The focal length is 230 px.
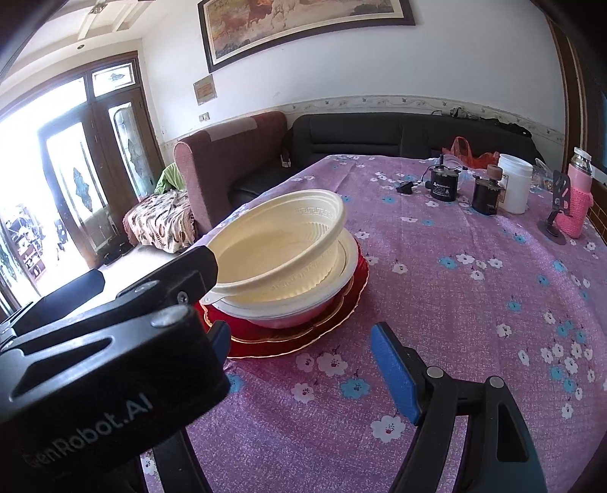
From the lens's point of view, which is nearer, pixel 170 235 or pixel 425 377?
pixel 425 377

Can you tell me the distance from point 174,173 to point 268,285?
260.9 centimetres

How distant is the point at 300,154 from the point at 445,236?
1474 millimetres

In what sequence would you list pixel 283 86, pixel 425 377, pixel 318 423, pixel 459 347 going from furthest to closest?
1. pixel 283 86
2. pixel 459 347
3. pixel 318 423
4. pixel 425 377

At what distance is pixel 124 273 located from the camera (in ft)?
6.014

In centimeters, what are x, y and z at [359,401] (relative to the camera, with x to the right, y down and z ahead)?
(4.6, 10.8, 15.4)

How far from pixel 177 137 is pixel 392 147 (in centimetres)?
261.9

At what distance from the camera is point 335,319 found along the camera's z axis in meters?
0.175

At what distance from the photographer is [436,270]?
0.249 meters

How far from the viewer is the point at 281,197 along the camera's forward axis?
0.253 m

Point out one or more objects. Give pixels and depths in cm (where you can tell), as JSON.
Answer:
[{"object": "white tub", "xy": [514, 182]}, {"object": "top bowl", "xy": [281, 235], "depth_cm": 26.0}, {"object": "red bag", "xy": [474, 160], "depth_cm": 82.6}, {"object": "pink-sleeved bottle", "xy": [581, 197]}, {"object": "phone stand", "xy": [558, 208]}]

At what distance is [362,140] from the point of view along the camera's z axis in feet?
4.407

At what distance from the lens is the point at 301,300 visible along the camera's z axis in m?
0.166

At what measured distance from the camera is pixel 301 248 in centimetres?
24.6

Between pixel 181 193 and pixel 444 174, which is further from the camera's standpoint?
pixel 181 193

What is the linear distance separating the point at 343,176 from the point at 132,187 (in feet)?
9.893

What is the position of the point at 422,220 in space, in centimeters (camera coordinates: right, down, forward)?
(19.7, -6.5, 33.3)

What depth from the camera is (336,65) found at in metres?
1.264
